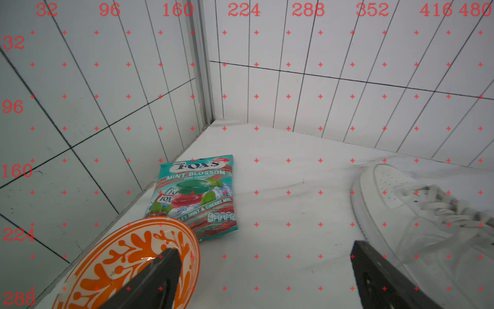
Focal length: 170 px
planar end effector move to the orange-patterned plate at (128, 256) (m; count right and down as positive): -0.136, 0.085
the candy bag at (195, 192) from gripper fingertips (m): 0.183
